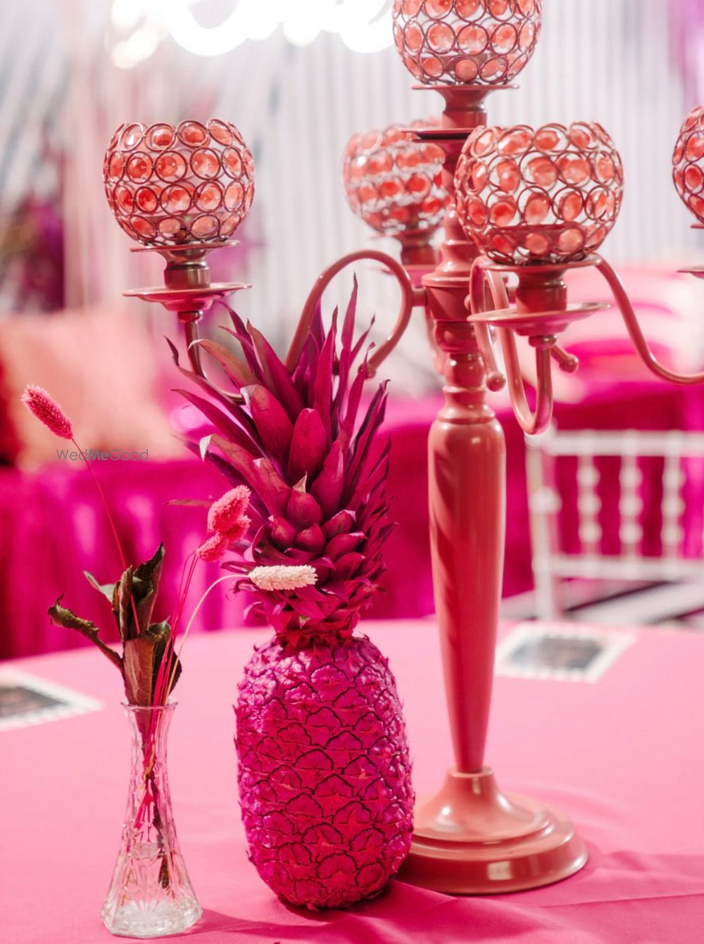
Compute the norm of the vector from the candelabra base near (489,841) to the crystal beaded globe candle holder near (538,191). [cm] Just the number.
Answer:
45
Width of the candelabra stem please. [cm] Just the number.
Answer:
5
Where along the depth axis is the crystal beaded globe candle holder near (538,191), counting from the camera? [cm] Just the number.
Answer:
114
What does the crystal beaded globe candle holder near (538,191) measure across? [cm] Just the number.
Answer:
10
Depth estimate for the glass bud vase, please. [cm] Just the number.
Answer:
126
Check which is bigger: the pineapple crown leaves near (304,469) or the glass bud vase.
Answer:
pineapple crown leaves
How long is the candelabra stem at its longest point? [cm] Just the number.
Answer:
30
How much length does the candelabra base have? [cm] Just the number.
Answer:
12
